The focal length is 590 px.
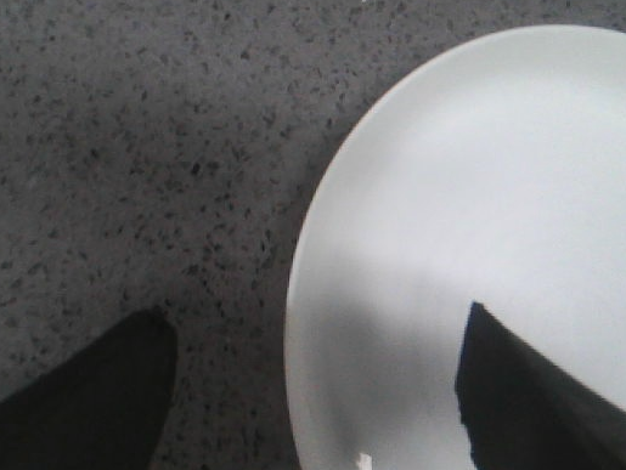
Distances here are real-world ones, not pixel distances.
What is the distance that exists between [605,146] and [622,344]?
6.6 cm

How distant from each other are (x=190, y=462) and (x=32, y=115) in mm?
106

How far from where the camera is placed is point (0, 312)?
16.0cm

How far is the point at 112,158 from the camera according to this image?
17.3 cm

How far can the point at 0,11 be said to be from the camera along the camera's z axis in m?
0.175

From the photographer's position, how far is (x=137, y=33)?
18.2 centimetres

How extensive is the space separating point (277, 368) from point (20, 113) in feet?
0.338

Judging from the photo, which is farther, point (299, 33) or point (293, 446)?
point (299, 33)

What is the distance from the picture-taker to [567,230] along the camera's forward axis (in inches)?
7.66

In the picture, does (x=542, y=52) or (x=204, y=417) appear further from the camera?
(x=542, y=52)

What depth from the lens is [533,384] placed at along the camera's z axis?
89 millimetres

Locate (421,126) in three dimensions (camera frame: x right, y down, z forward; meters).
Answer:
(0.033, -0.033, 0.180)

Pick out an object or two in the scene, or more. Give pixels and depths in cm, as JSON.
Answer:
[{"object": "white plate", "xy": [514, 226], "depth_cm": 19.1}]

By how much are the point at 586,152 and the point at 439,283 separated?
7.0 centimetres

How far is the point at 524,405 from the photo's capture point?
0.296 ft

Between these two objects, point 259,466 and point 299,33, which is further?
point 299,33

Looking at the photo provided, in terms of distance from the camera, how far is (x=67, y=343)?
16.2 centimetres

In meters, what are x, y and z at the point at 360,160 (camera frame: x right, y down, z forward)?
(0.013, -0.021, 0.169)
